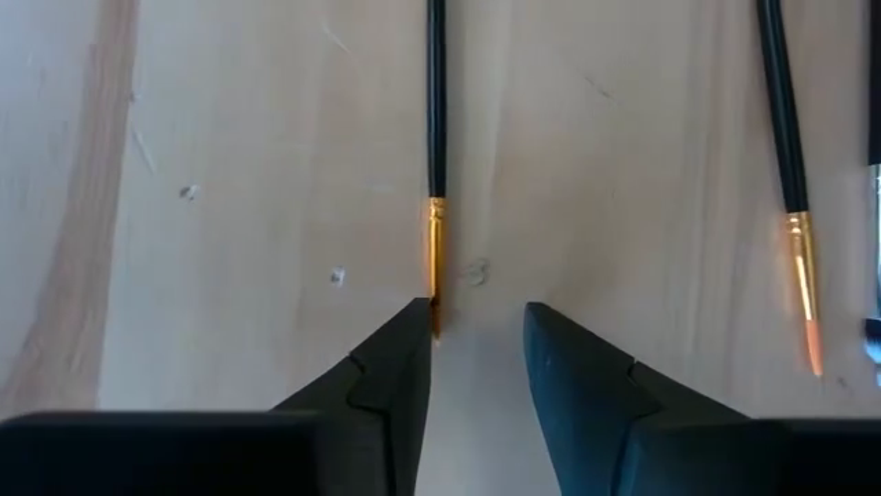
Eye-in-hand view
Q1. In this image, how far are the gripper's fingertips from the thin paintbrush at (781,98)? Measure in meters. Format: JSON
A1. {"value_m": 0.087}

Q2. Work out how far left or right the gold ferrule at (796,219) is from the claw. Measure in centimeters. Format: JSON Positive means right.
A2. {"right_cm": 7.3}

